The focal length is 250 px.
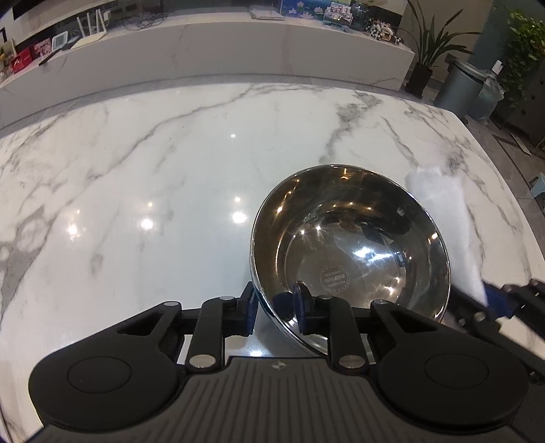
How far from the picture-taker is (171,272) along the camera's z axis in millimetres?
187

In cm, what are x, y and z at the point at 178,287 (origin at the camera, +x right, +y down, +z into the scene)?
(-7.6, 4.7, 18.2)

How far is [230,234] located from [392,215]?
0.130m

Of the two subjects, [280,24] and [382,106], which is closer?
[382,106]

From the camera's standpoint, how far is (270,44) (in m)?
1.018

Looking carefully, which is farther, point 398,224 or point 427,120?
point 427,120

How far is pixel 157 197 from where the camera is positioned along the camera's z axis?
0.221 m

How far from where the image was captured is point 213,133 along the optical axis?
10.88 inches

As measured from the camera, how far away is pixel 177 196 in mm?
225

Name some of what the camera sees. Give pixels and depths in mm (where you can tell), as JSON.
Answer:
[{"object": "shiny steel bowl", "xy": [351, 252], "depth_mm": 173}, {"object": "white marble table", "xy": [153, 177], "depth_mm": 233}, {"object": "cloth", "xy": [446, 218]}]

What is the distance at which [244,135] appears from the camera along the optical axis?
0.922 feet

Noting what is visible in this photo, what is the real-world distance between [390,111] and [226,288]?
0.381 meters

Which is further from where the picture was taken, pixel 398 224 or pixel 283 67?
pixel 283 67

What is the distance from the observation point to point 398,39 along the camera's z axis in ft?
3.423

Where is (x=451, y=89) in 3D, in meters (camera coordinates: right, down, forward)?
(1.117, -0.885, 1.170)

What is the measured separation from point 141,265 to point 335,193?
0.530 ft

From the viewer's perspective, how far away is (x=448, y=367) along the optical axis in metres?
0.048

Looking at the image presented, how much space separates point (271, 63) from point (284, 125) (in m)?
1.084
